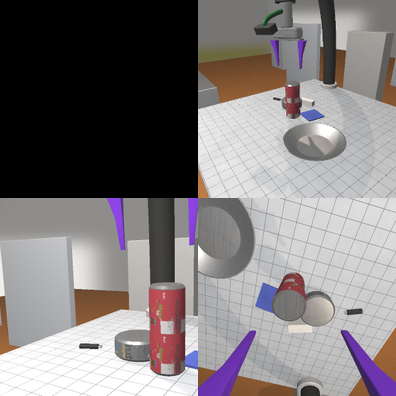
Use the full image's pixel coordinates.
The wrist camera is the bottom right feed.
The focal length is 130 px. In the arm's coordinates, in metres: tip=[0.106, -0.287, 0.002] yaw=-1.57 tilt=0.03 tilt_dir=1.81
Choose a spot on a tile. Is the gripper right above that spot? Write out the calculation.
Tile: pixel (266, 297)
Spot straight below the gripper: (298, 309)
Error right in the image ≈ -0.085 m
Error up in the image ≈ -0.035 m (measured parallel to the ground, though from here the point appears above the landing spot)
Image right, in the arm's axes = (cos(yaw), sin(yaw)) = (cos(-1.57), sin(-1.57)) = (0.001, -1.000)
Image up, in the arm's axes = (-sin(yaw), cos(yaw)) = (1.000, 0.001)
Move = error right × image right + error up × image up = -0.085 × (0.001, -1.000) + (-0.035) × (1.000, 0.001) = (-0.035, 0.085) m
Target = tip + move = (0.106, -0.287) + (-0.035, 0.085) = (0.071, -0.202) m
Length of the move = √((-0.035)² + 0.085²) = 0.092 m
Lined up (within 0.02 m)? 0.092 ≥ 0.02, so no
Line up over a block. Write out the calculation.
Block: pixel (299, 327)
Spot straight below the gripper: (298, 309)
Error right in the image ≈ -0.002 m
Error up in the image ≈ -0.111 m
Image right, in the arm's axes = (cos(yaw), sin(yaw)) = (cos(-1.57), sin(-1.57)) = (0.001, -1.000)
Image up, in the arm's axes = (-sin(yaw), cos(yaw)) = (1.000, 0.001)
Move = error right × image right + error up × image up = -0.002 × (0.001, -1.000) + (-0.111) × (1.000, 0.001) = (-0.111, 0.002) m
Target = tip + move = (0.106, -0.287) + (-0.111, 0.002) = (-0.005, -0.285) m
Length of the move = √((-0.111)² + 0.002²) = 0.111 m
Already lined up (within 0.02 m)? 0.111 ≥ 0.02, so no
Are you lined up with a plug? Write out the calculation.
Plug: pixel (353, 311)
Spot straight below the gripper: (298, 309)
Error right in the image ≈ 0.137 m
Error up in the image ≈ -0.072 m
Image right, in the arm's axes = (cos(yaw), sin(yaw)) = (cos(-1.57), sin(-1.57)) = (0.001, -1.000)
Image up, in the arm's axes = (-sin(yaw), cos(yaw)) = (1.000, 0.001)
Move = error right × image right + error up × image up = 0.137 × (0.001, -1.000) + (-0.072) × (1.000, 0.001) = (-0.072, -0.137) m
Target = tip + move = (0.106, -0.287) + (-0.072, -0.137) = (0.034, -0.424) m
Length of the move = √((-0.072)² + (-0.137)²) = 0.155 m
Lined up (within 0.02 m)? 0.155 ≥ 0.02, so no
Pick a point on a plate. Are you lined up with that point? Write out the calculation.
Plate: pixel (210, 230)
Spot straight below the gripper: (298, 309)
Error right in the image ≈ -0.191 m
Error up in the image ≈ 0.119 m
Image right, in the arm's axes = (cos(yaw), sin(yaw)) = (cos(-1.57), sin(-1.57)) = (0.001, -1.000)
Image up, in the arm's axes = (-sin(yaw), cos(yaw)) = (1.000, 0.001)
Move = error right × image right + error up × image up = -0.191 × (0.001, -1.000) + 0.119 × (1.000, 0.001) = (0.119, 0.191) m
Target = tip + move = (0.106, -0.287) + (0.119, 0.191) = (0.225, -0.096) m
Length of the move = √(0.119² + 0.191²) = 0.225 m
Lined up (within 0.02 m)? 0.225 ≥ 0.02, so no
